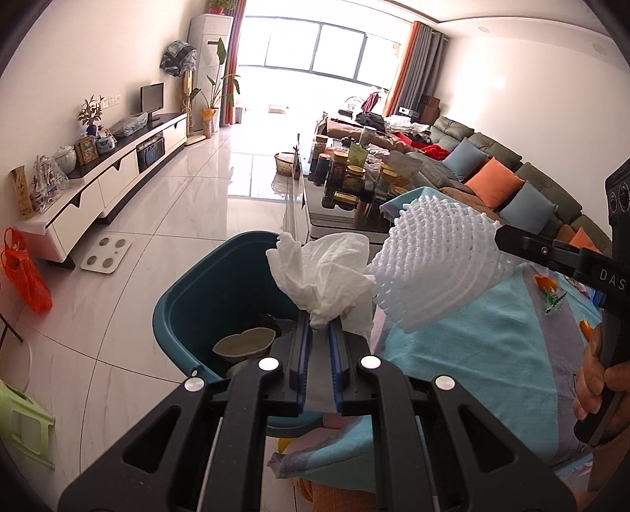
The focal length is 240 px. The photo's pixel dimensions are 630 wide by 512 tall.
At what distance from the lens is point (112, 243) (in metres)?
1.027

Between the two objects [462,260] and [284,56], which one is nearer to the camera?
[462,260]

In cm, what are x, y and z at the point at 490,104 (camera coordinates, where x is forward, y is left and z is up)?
(187.1, -201.9, 175.4)

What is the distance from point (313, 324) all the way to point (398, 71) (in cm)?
400.0

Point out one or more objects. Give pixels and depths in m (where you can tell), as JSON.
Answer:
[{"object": "sofa", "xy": [542, 182]}, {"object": "grey paper bowl", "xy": [244, 345], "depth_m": 0.318}, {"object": "teal trash bin", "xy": [177, 315], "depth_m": 0.204}, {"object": "crumpled white tissue", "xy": [323, 272], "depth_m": 0.123}, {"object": "scale", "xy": [105, 254]}, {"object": "net", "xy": [437, 260]}]

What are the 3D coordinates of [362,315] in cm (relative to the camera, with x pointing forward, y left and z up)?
(11.4, -2.2, -3.0)

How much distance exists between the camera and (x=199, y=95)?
2.269 meters

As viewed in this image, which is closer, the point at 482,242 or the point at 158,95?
the point at 482,242

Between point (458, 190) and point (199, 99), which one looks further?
point (199, 99)

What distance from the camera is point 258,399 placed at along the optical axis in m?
0.060

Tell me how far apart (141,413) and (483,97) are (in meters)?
3.855

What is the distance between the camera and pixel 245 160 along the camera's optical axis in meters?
2.200

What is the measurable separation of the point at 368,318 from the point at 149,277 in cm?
118.4

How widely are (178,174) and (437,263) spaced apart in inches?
86.57

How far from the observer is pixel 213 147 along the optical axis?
2.380 meters

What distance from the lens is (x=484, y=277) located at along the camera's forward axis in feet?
0.430

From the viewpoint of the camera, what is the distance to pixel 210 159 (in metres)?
2.098

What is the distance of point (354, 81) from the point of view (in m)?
3.968
